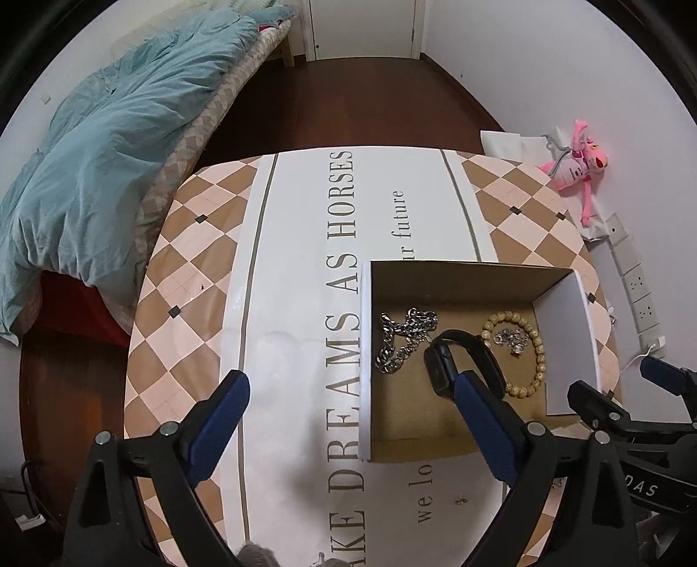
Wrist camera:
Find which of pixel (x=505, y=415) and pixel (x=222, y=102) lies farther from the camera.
pixel (x=222, y=102)
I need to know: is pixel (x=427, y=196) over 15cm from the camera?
yes
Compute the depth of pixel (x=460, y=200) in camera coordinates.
27.9cm
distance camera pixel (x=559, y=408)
16.6cm
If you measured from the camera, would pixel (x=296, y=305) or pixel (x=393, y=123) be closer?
pixel (x=296, y=305)
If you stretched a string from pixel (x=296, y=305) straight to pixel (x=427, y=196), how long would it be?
18.9cm
